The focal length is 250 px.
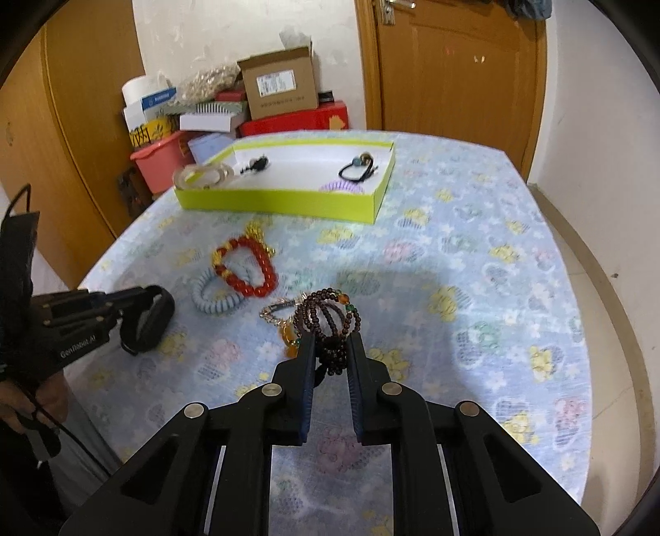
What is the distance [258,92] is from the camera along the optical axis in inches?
27.19

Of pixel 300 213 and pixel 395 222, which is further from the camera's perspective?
pixel 300 213

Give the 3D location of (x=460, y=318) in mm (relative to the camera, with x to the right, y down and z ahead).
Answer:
(93, 30, 159)

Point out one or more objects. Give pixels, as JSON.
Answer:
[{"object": "dark brown wooden bead strand", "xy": [330, 320]}]

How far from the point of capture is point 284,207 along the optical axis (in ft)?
0.838

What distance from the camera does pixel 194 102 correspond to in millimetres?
628

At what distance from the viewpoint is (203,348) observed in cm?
16.6

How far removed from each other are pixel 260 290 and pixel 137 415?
0.469ft

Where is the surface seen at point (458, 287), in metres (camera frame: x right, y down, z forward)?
(0.099, 0.009, 0.176)

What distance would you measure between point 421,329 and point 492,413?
0.075 meters

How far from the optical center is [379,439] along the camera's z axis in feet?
0.210

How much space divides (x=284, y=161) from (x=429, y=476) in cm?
40.9

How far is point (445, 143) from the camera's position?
0.378 m

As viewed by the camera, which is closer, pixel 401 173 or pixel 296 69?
pixel 401 173

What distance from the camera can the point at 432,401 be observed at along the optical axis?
0.126 metres

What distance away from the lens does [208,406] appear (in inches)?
5.37

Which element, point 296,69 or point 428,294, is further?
point 296,69

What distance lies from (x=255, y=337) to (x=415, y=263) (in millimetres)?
136
